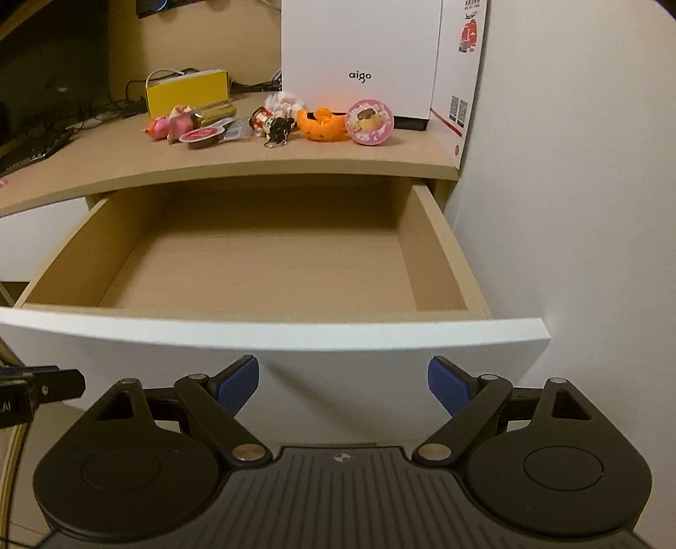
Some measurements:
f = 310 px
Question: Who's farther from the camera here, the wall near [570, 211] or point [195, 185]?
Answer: point [195, 185]

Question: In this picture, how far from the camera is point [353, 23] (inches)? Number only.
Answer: 11.4

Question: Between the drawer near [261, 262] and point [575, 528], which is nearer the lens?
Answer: point [575, 528]

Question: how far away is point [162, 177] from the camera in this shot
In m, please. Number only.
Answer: 0.288

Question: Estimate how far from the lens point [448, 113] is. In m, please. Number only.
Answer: 0.312

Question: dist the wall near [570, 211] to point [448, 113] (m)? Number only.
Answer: 0.222

